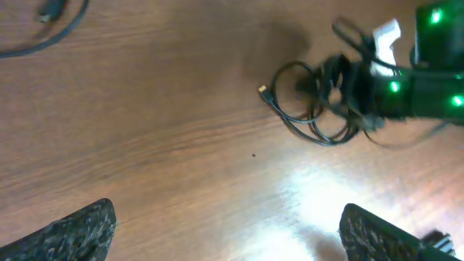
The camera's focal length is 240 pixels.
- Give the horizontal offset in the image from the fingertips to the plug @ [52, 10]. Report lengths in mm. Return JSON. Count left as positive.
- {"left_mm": 230}
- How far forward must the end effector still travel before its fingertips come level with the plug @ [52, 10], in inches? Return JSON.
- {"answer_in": 10.4}
